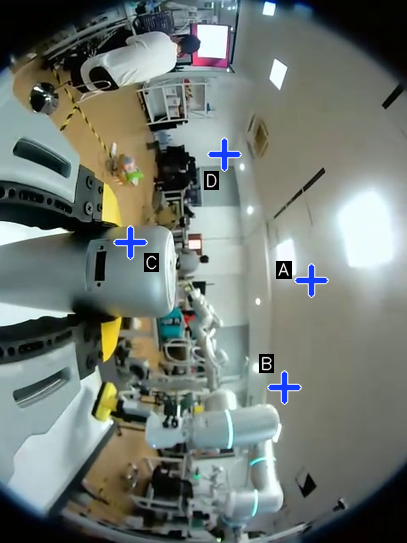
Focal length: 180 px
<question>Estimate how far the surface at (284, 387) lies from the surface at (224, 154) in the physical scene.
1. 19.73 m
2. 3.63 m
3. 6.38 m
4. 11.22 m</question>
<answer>3</answer>
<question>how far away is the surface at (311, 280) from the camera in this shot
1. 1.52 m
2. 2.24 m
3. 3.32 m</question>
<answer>2</answer>
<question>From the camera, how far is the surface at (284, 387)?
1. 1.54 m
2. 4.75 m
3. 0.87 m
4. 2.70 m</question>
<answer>4</answer>
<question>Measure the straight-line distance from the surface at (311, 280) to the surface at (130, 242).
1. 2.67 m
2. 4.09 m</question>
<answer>1</answer>
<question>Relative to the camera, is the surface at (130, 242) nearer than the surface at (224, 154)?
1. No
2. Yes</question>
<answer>2</answer>
